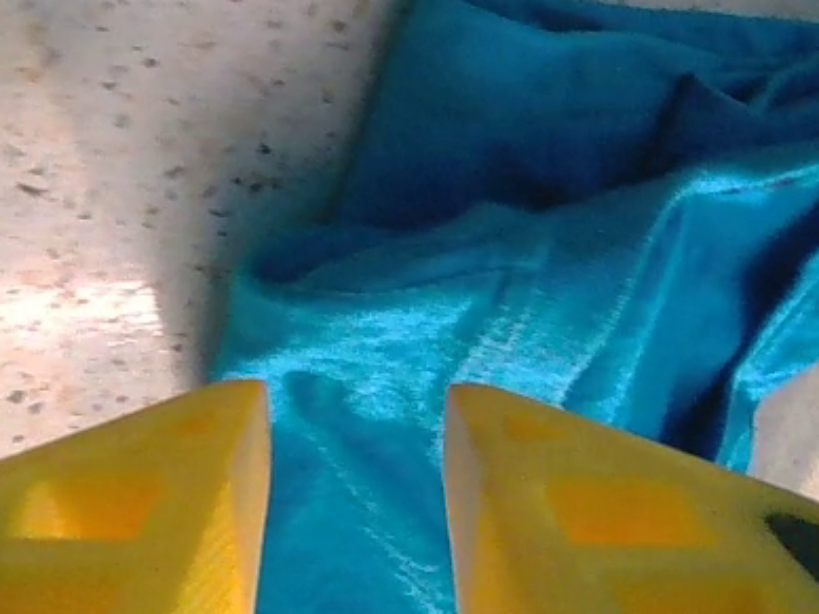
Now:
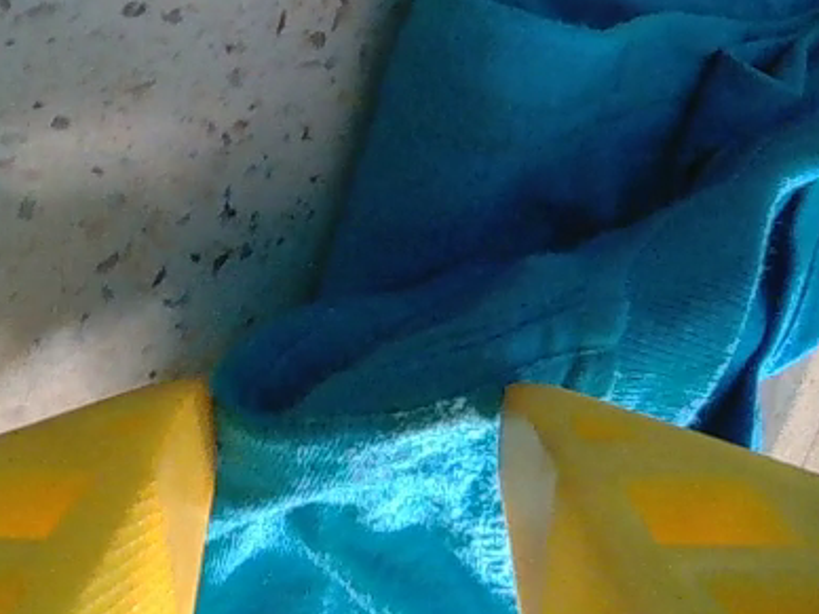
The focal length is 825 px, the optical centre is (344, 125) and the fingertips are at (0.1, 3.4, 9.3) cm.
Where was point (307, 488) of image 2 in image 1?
[298, 345]
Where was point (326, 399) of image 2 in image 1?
[314, 280]
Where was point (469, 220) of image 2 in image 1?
[450, 176]
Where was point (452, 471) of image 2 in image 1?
[413, 363]
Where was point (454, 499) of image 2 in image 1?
[418, 391]
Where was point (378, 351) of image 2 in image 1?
[356, 252]
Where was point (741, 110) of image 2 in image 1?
[709, 128]
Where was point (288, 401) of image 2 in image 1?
[287, 278]
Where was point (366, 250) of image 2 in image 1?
[368, 193]
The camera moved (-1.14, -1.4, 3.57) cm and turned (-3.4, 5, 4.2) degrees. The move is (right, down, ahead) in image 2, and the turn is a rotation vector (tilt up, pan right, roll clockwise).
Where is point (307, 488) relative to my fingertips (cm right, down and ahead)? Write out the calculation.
In image 1: (298, 345)
Lens distortion: small
Without the rotation = (298, 345) rotated by (3.4, -5, -4.2) degrees = (241, 300)
Shift in y = 300 - 488 = -188 px
Pixels from centre = 300 - 125 = 175 px
Depth = (focal length * move down - pixels from centre * move ahead) / shift = (825 * (-1.4) - 175 * 3.57) / (-188) = (-1155 - 624.75) / (-188) = -1779.75 / (-188) = 9.5 cm
Right of the camera = (x - centre x) * depth / focal length = (307 - 344) * 9.5 / 825 = -0.4 cm
Down from the camera = (y - centre y) * depth / focal length = (488 - 125) * 9.5 / 825 = 4.2 cm
Offset = (right, down, depth) - fingertips = (-0.4, 4.2, 9.5) - (0.1, 3.4, 9.3) = (-0.5, 0.8, 0.2) cm
Between the fingers? yes
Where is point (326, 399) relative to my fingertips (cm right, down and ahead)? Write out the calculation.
In image 1: (314, 280)
Lens distortion: small
Without the rotation = (314, 280) rotated by (3.4, -5, -4.2) degrees = (252, 235)
Shift in y = 235 - 399 = -164 px
Pixels from centre = 235 - 125 = 110 px
Depth = (focal length * move down - pixels from centre * move ahead) / shift = (825 * (-1.4) - 110 * 3.57) / (-164) = (-1155 - 392.7) / (-164) = -1547.7 / (-164) = 9.4 cm
Right of the camera = (x - centre x) * depth / focal length = (326 - 344) * 9.4 / 825 = -0.2 cm
Down from the camera = (y - centre y) * depth / focal length = (399 - 125) * 9.4 / 825 = 3.1 cm
Offset = (right, down, depth) - fingertips = (-0.2, 3.1, 9.4) - (0.1, 3.4, 9.3) = (-0.3, -0.3, 0.1) cm
Between the fingers? yes
